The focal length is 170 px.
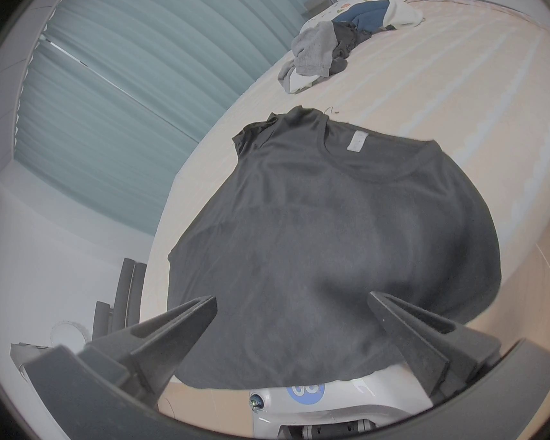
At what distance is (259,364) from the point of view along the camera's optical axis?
0.17 metres

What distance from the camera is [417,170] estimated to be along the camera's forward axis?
12.3 cm

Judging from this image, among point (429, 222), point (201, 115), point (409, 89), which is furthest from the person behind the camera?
point (201, 115)

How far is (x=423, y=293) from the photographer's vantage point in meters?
0.09

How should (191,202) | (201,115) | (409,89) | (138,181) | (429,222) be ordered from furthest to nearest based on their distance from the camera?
(138,181)
(201,115)
(191,202)
(409,89)
(429,222)

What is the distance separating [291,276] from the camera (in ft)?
0.60

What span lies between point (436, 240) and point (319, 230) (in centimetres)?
11.5

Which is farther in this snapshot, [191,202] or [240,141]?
[191,202]

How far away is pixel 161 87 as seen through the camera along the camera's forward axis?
3.492 ft

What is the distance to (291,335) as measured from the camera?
0.15 meters

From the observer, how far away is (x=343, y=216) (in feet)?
0.55

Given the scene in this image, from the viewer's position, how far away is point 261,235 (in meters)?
0.24

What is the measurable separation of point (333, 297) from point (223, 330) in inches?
6.98

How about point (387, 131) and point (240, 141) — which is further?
point (240, 141)

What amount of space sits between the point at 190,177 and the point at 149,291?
605 mm

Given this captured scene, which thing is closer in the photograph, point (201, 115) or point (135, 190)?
point (201, 115)

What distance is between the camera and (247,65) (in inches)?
43.77

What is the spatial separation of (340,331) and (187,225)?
0.54m

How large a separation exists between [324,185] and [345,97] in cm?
19.8

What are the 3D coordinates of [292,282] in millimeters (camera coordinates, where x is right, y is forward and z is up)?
(18, 178, -69)

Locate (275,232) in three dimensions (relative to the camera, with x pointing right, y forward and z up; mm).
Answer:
(1, 224, -17)

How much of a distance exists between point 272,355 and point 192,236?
363mm

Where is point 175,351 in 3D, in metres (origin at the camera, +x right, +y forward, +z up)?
(-0.043, 0.054, -0.056)
